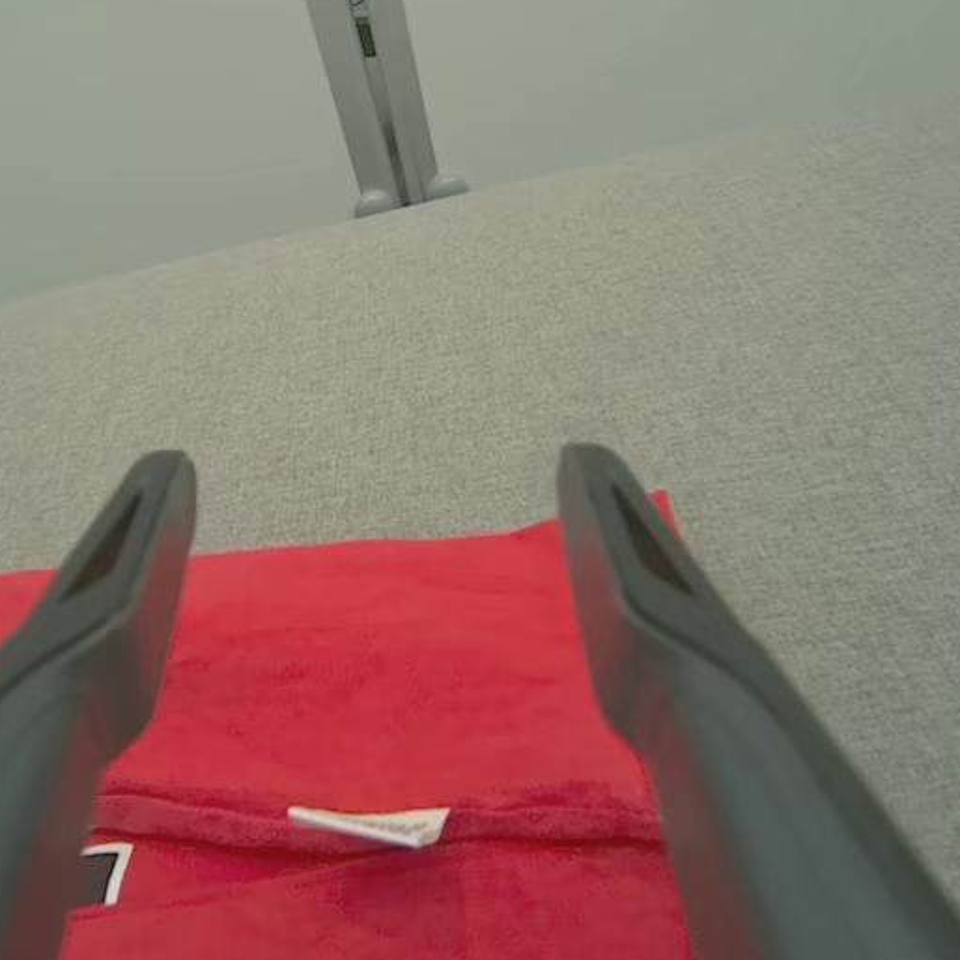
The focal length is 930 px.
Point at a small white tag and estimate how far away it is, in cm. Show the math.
Pixel: (398, 828)
Edge pixels: (307, 826), (443, 828)
Size in the image = sqrt((443 - 307)^2 + (828 - 826)^2) = 136 px
True size: about 2.8 cm
Depth = focal length * true size / size in the image = 930 * 2.8 / 136 = 19.1 cm
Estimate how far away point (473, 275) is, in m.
0.399
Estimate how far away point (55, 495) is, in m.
0.342
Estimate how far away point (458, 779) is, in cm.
19.6
